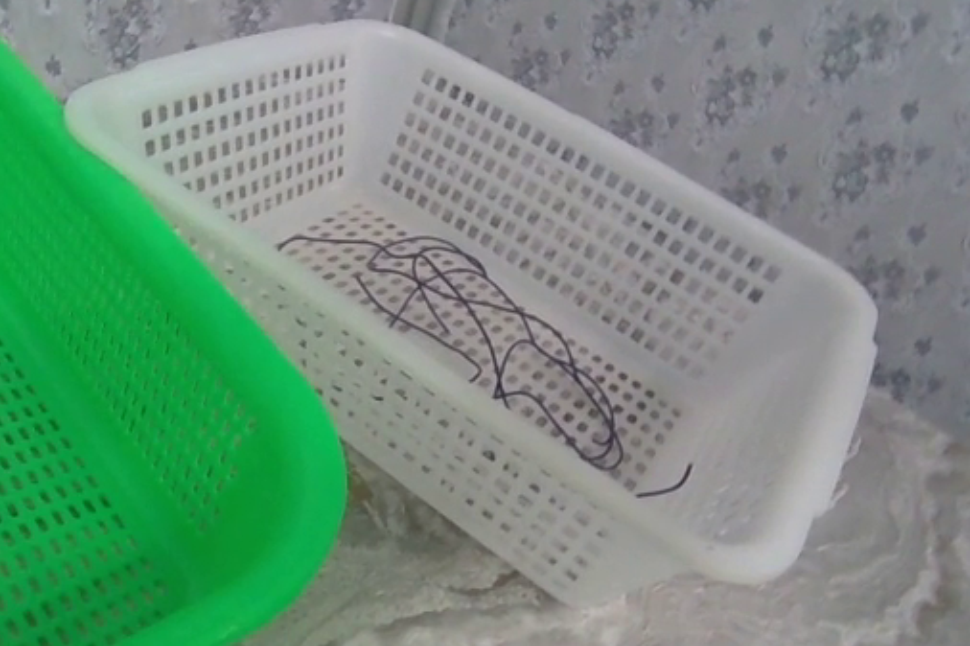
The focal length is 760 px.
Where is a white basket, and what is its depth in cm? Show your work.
Pixel: (464, 447)
Edges: (93, 83), (827, 506)
Span in the image = √((827 − 93)² + (506 − 83)²) = 847 px
Physical span ≈ 34.9 cm
Distance = focal length × physical span / span in the image = 760 × 34.9 / 847 = 31.3 cm
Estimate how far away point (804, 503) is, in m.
0.27
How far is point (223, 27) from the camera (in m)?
0.60
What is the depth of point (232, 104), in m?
0.40
